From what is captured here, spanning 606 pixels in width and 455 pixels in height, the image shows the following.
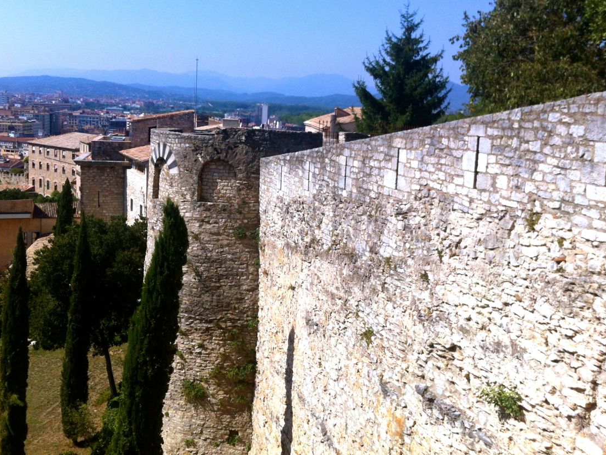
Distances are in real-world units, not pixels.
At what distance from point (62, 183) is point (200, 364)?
57.0 metres

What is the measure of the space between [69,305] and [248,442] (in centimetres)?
823

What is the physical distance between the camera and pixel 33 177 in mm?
71599

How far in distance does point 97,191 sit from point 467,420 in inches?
1016

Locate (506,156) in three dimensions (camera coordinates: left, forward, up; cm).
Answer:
(-156, 475, 55)

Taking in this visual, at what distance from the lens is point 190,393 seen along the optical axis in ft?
41.4

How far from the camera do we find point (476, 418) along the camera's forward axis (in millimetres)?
5153

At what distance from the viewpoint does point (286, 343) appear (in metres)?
10.4

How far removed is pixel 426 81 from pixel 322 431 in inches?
888

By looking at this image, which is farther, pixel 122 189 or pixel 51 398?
pixel 122 189

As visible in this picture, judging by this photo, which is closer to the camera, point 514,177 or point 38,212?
point 514,177

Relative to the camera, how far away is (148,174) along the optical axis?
13540mm

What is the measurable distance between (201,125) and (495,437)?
112ft

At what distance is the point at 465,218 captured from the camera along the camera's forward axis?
5265 mm

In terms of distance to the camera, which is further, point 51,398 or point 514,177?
point 51,398

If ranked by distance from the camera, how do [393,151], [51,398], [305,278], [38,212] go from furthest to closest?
[38,212], [51,398], [305,278], [393,151]

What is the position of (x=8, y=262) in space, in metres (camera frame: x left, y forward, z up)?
(18.12, 37.47, -2.14)

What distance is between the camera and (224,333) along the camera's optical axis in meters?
12.6

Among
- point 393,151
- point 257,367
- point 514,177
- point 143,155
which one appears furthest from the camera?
point 143,155

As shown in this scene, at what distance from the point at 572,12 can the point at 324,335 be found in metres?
11.7

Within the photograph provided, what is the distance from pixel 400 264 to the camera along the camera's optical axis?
21.0ft

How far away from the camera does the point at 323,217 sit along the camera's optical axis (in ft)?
28.1

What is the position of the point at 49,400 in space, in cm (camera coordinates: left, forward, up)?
(818, 1975, -559)
